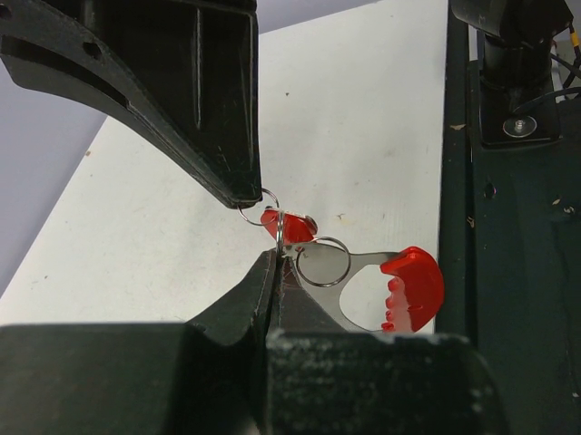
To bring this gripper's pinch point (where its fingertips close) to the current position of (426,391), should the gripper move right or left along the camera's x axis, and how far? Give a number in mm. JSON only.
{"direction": "right", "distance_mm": 17}

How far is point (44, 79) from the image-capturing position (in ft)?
0.493

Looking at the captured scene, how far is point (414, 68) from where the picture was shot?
0.484 metres

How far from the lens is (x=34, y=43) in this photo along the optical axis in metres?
0.134

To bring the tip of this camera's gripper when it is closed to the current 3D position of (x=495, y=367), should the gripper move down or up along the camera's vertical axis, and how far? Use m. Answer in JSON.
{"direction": "down", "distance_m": 0.099}

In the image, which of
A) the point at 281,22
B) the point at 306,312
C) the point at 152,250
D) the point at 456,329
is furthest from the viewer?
the point at 281,22

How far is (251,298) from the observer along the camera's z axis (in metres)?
0.096

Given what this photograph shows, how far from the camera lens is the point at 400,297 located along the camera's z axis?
15.2cm

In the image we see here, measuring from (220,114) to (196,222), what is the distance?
1.251 ft

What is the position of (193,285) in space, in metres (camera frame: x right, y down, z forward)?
(-0.119, 0.081, 0.449)

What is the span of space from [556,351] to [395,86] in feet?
1.173

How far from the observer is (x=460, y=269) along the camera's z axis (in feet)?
1.092

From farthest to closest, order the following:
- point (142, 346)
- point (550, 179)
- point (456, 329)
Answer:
point (550, 179)
point (456, 329)
point (142, 346)

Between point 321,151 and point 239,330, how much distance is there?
422 millimetres

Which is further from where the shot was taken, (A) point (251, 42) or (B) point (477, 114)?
(B) point (477, 114)

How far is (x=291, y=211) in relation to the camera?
44.4 cm

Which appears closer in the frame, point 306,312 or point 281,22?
point 306,312

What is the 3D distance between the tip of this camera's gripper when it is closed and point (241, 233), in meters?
0.316

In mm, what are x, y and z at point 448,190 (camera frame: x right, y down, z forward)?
(170, -33, 379)

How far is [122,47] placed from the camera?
0.409 ft

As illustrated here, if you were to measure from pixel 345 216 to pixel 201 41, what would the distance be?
29.6 cm

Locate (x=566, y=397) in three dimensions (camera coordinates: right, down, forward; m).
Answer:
(0.200, 0.127, 0.255)

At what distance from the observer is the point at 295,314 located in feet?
0.279

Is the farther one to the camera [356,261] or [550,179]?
[550,179]

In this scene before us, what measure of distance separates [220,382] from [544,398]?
307 millimetres

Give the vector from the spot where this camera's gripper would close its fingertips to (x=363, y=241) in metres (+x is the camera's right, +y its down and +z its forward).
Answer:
(0.086, 0.004, 0.235)

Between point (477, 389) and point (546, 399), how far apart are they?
1.014 ft
